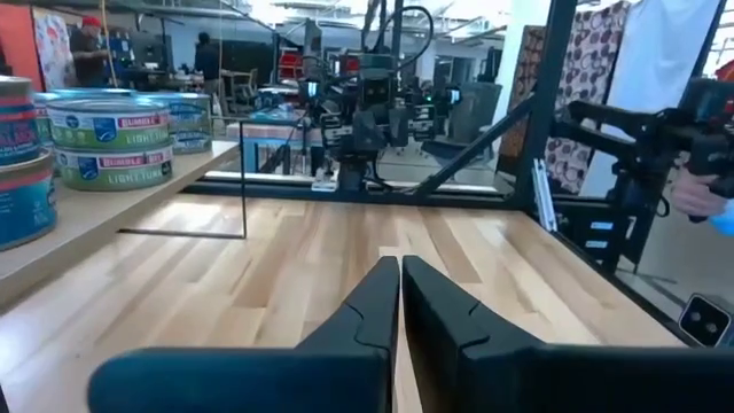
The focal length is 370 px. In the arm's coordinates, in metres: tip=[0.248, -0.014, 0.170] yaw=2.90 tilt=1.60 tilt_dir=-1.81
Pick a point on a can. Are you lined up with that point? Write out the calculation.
Can: at (26, 178)
Spot straight below the gripper: below the image
Offset right in the image ~ -0.194 m
Offset up in the image ~ 0.092 m
Image right, in the arm's axes = (cos(yaw), sin(yaw)) = (cos(2.90), sin(2.90)) = (-0.971, 0.239)
Image up, in the arm's axes = (-sin(yaw), cos(yaw)) = (-0.239, -0.971)
Move = offset right * image right + offset up * image up = -0.194 * (-0.971, 0.239) + 0.092 * (-0.239, -0.971) = (0.166, -0.136) m
Target = tip + move = (0.248, -0.014) + (0.166, -0.136) = (0.414, -0.150) m
Length of the move = sqrt(0.166**2 + (-0.136)**2) = 0.215 m
Lined up (within 0.02 m)? 0.215 >= 0.02, so no
